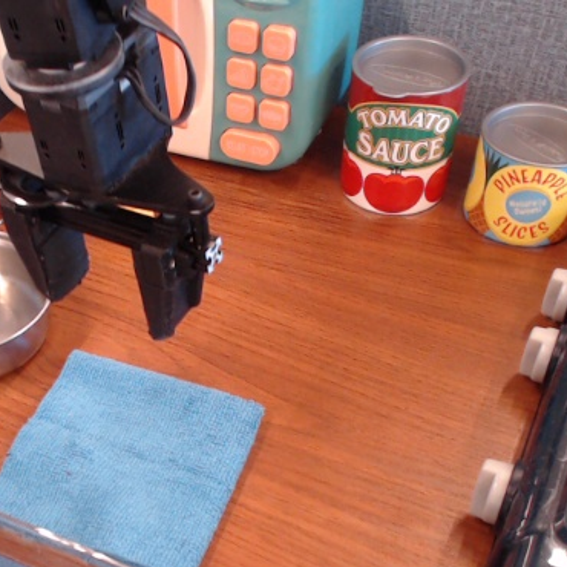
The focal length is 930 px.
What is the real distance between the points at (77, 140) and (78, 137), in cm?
0.2
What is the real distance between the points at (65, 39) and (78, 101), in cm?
2.0
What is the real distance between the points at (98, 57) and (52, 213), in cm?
7.6
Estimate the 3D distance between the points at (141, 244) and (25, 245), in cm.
5.9
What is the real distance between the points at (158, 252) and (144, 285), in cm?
2.0
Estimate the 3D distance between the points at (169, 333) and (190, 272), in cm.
2.8
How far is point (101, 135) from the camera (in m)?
0.313
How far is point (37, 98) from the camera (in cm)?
29.5
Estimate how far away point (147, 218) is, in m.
0.342
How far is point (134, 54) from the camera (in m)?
0.314
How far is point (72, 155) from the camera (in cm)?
31.7
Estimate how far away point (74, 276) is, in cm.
39.4
